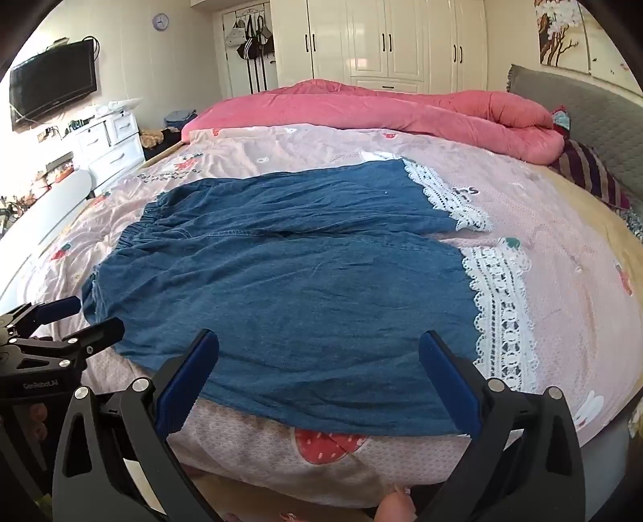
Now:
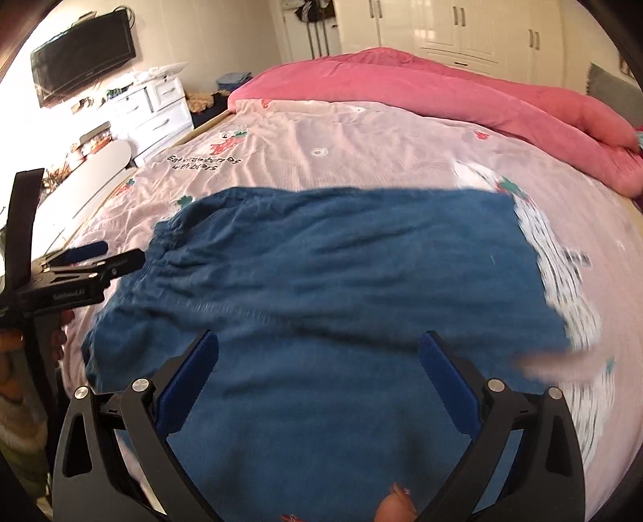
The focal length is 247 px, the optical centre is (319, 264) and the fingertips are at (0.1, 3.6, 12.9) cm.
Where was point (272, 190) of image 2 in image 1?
[231, 179]
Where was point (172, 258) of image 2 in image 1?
[162, 221]
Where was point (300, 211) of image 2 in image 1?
[252, 187]
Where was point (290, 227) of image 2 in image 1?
[247, 195]
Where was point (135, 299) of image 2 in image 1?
[134, 244]
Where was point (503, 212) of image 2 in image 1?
[394, 169]
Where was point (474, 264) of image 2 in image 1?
[372, 194]
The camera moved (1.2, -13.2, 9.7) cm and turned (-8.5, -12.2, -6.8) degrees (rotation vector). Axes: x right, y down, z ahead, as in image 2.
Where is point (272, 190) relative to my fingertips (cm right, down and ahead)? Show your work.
Match in image 1: (231, 179)
Lens distortion: too large to triangulate
Depth by eye ≈ 30.6 cm
Right of the camera ≈ -6.1 cm
Down from the camera ≈ -9.6 cm
From the fingertips = (right, down, depth) - fingertips = (-6.1, -9.6, 30.6) - (0.1, 3.6, 12.9) = (-6.2, -13.2, 17.7) cm
Would closing now pinch that exact spot? no
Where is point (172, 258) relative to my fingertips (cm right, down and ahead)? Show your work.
Match in image 1: (162, 221)
Lens distortion: too large to triangulate
Depth by eye ≈ 24.8 cm
Right of the camera ≈ -16.9 cm
Down from the camera ≈ -0.7 cm
From the fingertips = (right, down, depth) - fingertips = (-16.9, -0.7, 24.8) - (0.1, 3.6, 12.9) = (-17.0, -4.3, 11.9) cm
Would closing now pinch that exact spot? no
